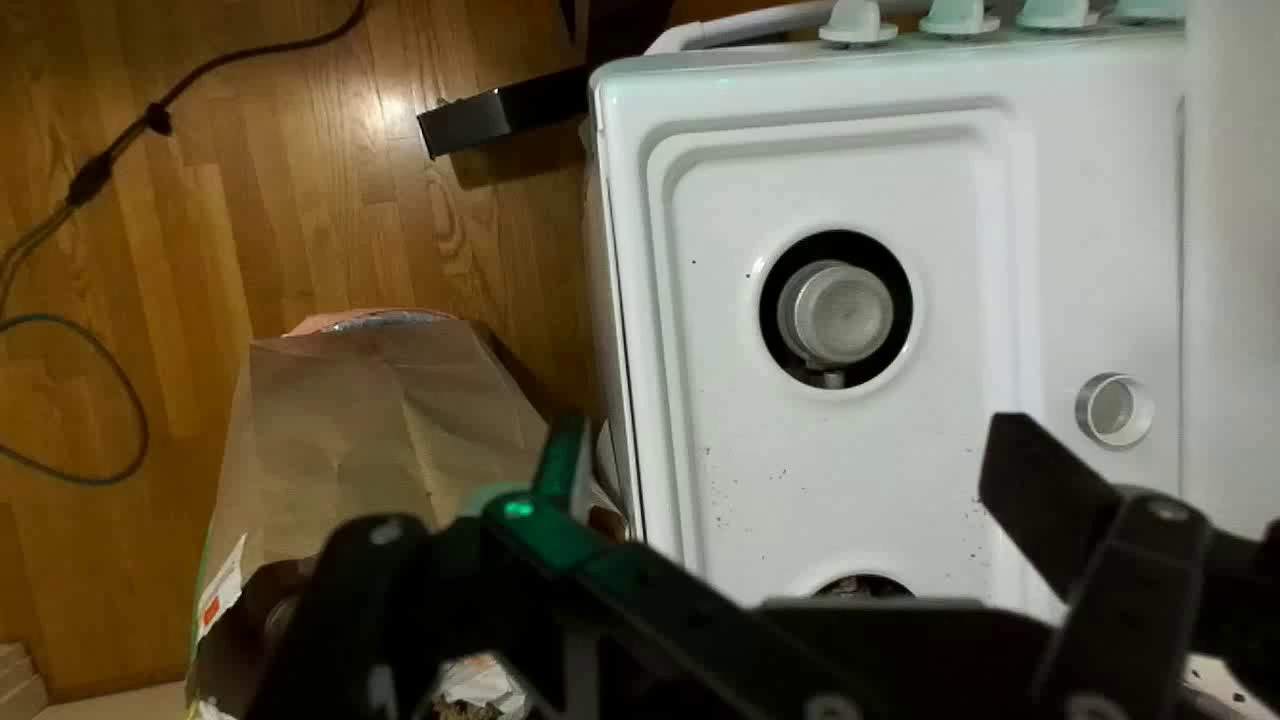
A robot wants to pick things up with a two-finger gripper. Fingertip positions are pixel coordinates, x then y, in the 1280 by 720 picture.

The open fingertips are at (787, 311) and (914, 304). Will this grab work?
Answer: No

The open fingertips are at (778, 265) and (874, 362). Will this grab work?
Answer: Yes

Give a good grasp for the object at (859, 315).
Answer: [[779, 364], [879, 262]]

